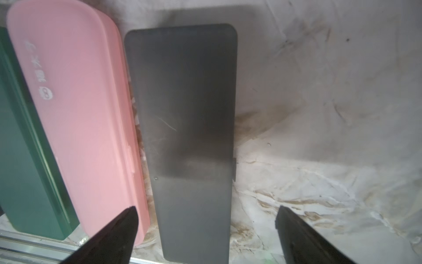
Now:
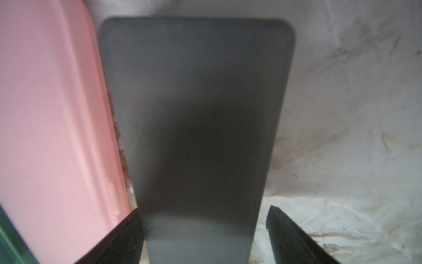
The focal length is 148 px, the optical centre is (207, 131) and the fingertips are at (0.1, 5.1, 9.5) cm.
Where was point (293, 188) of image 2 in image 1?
[269, 156]
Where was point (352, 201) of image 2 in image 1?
[322, 168]
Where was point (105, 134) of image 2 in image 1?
[127, 114]
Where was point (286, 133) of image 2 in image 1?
[256, 108]
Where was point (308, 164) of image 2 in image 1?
[278, 133]
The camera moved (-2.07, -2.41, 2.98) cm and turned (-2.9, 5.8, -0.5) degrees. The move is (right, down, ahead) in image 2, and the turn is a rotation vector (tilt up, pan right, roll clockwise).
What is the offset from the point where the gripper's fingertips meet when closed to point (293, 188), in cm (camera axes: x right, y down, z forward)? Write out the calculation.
Same point in image 1: (269, 156)
Lens distortion: small
With the camera's turn undone = (269, 156) rotated by (2.9, -5.8, 0.5) degrees = (252, 148)
Disparity in x = 252 − 293 = -41 px
Pixels from centre = 252 − 207 = 45 px
Depth = (focal length × move right − pixels from centre × move ahead) / disparity = (148 × (-2.07) − 45 × 2.98) / (-41) = (-306.36 − 134.1) / (-41) = -440.46 / (-41) = 10.7 cm
Right of the camera ≈ 6.2 cm
Down from the camera ≈ 3.9 cm
From the fingertips = (right, down, depth) − fingertips = (6.2, 3.9, 10.7) − (0.1, 5.1, 9.5) = (6.1, -1.2, 1.2) cm
Between the fingers? no
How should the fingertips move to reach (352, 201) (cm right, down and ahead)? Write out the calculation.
Same point in image 1: (322, 168)
Lens distortion: small
With the camera's turn undone = (322, 168) rotated by (2.9, -5.8, 0.5) degrees = (298, 159)
Disparity in x = 298 − 352 = -54 px
Pixels from centre = 298 − 207 = 91 px
Depth = (focal length × move right − pixels from centre × move ahead) / disparity = (148 × (-2.07) − 91 × 2.98) / (-54) = (-306.36 − 271.18) / (-54) = -577.54 / (-54) = 10.7 cm
Right of the camera ≈ 10.5 cm
Down from the camera ≈ 4.7 cm
From the fingertips = (right, down, depth) − fingertips = (10.5, 4.7, 10.7) − (0.1, 5.1, 9.5) = (10.4, -0.4, 1.2) cm
Between the fingers? no
